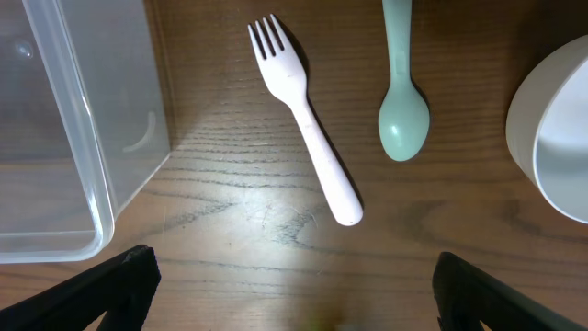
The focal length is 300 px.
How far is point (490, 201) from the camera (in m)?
0.225
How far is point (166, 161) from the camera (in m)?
0.222
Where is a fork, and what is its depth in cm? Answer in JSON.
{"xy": [280, 65], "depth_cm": 18.3}
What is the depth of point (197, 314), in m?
0.279
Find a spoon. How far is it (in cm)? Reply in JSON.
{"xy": [402, 119], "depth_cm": 19.5}
